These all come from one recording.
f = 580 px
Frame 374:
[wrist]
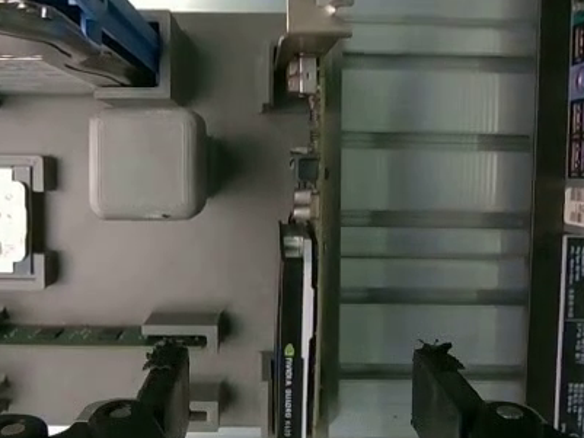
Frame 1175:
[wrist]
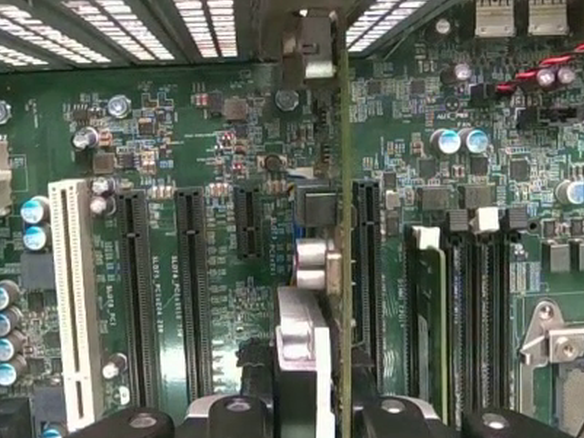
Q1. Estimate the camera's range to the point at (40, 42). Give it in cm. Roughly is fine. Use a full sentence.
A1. Looking through the camera, the point at (40, 42) is about 14 cm away.

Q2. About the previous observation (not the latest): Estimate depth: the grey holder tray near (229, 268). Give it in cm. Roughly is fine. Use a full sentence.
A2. The depth at the grey holder tray near (229, 268) is 29 cm.

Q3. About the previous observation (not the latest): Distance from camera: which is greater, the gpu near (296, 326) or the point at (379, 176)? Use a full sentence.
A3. Given the gpu near (296, 326) and the point at (379, 176), the farther one from the lens is the point at (379, 176).

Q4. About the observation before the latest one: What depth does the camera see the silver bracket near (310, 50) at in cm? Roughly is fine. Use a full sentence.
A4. The estimated depth of the silver bracket near (310, 50) from the camera is 19 cm.

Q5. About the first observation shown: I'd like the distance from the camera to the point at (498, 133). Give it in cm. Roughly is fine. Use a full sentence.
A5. The depth of the point at (498, 133) is 29 cm.

